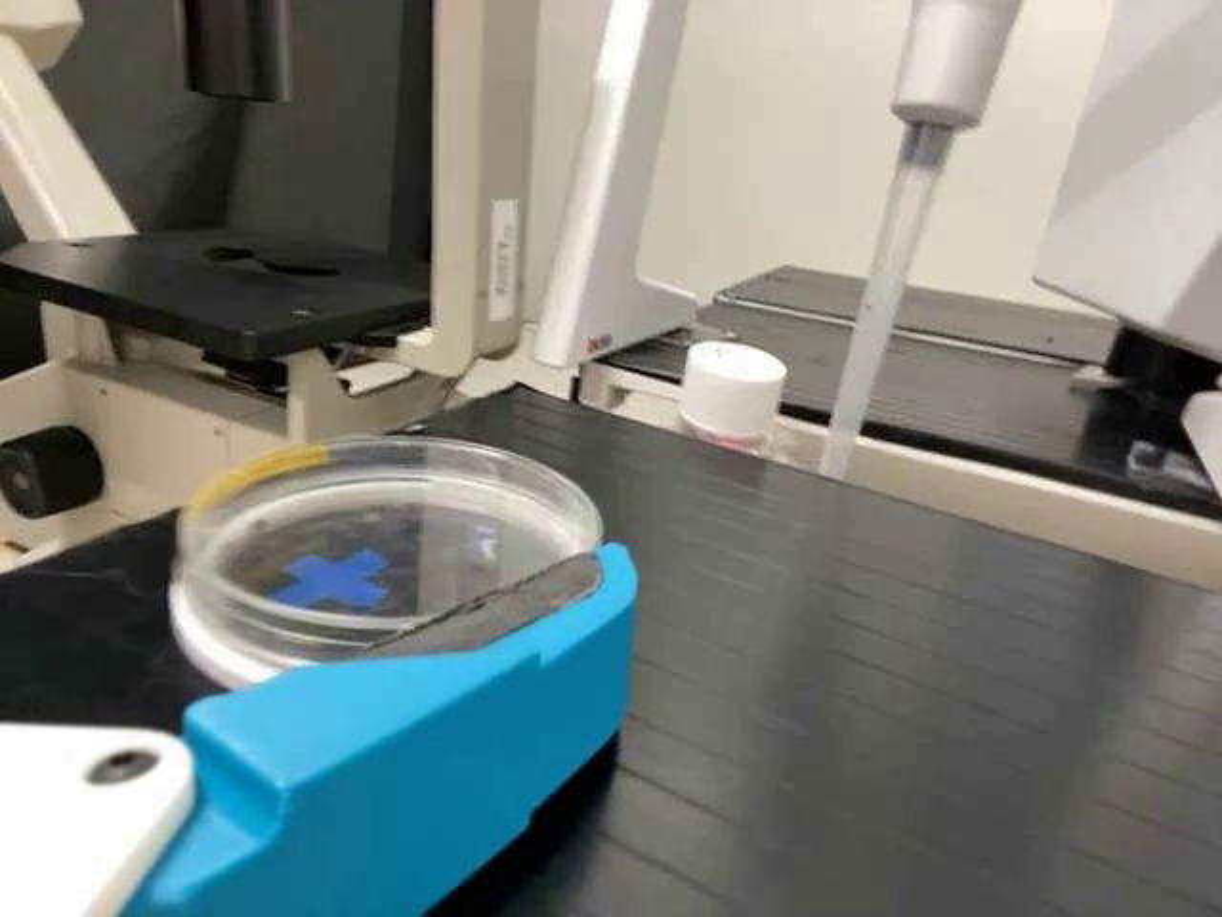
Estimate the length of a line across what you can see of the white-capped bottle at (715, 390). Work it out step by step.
Real size: about 3.2 cm
Opposite edges: (681, 382), (777, 405)
Size in pixels = sqrt((777 - 681)^2 + (405 - 382)^2) = 99 px
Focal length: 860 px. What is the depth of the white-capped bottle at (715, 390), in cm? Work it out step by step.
Depth = focal length * real size / size in pixels = 860 * 3.2 / 99 = 27.8 cm
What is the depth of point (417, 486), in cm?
18.9
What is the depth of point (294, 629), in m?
0.14
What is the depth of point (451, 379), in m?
0.31
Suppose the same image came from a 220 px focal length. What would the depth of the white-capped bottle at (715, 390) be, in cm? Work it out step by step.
Depth = focal length * real size / size in pixels = 220 * 3.2 / 99 = 7.1 cm
